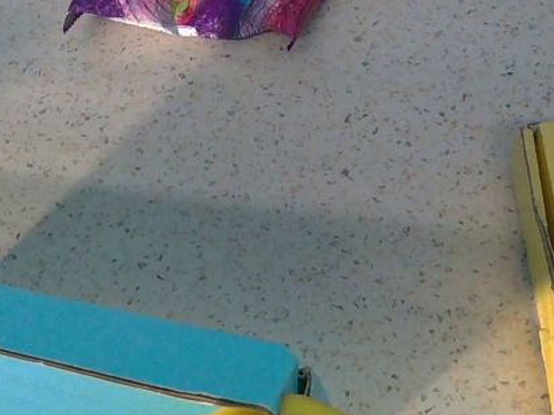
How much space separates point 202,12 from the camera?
11.79 inches

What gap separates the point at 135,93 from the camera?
30.1 cm

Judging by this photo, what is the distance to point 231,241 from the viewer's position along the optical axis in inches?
10.09

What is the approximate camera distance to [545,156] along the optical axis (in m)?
0.220

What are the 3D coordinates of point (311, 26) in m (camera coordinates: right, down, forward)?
(0.020, -0.104, 0.306)

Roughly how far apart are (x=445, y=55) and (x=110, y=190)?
0.192 meters

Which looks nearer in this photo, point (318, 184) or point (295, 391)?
point (295, 391)

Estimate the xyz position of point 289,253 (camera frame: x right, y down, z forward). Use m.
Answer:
(0.006, 0.022, 0.250)

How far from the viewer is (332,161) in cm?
26.8

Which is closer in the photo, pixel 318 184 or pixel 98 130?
pixel 318 184

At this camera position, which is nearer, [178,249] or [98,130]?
[178,249]

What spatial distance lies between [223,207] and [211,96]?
0.069 meters

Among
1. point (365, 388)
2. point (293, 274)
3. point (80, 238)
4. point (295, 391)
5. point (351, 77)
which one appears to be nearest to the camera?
point (295, 391)

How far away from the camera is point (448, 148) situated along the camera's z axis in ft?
0.864

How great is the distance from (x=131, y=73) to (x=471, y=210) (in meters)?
0.202

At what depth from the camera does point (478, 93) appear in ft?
0.900

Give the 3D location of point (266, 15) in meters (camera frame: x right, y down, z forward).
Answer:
(-0.005, -0.101, 0.283)

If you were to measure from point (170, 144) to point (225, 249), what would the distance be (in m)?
0.069

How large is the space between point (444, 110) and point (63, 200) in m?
0.204

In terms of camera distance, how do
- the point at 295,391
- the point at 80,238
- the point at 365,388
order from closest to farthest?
the point at 295,391 → the point at 365,388 → the point at 80,238

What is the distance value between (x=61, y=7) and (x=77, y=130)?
98 mm

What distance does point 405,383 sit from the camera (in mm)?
220

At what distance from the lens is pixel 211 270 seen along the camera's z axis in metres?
0.251
